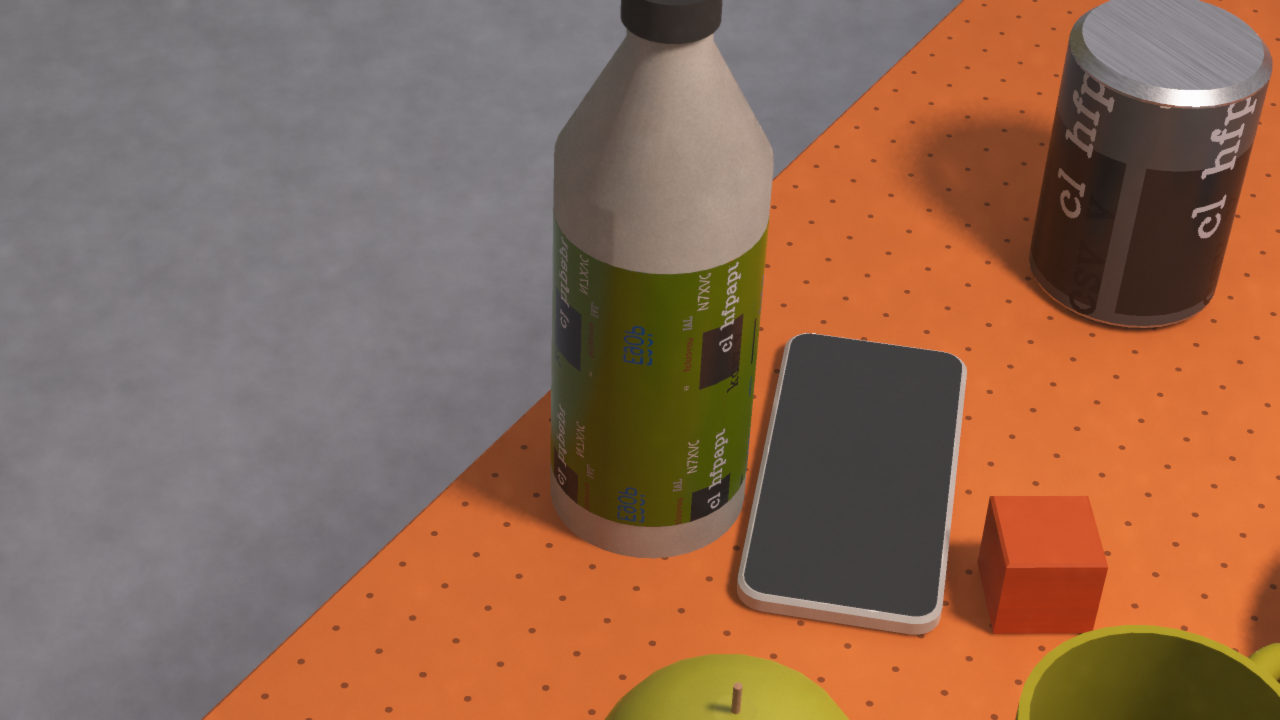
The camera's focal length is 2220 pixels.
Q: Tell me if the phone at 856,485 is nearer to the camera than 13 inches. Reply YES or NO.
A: NO
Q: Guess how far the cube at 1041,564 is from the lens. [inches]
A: 28
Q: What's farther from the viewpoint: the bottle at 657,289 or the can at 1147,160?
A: can
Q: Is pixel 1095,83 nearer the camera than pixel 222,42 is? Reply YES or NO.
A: YES
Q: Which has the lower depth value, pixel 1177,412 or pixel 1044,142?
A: pixel 1177,412
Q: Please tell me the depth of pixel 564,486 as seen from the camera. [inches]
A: 30
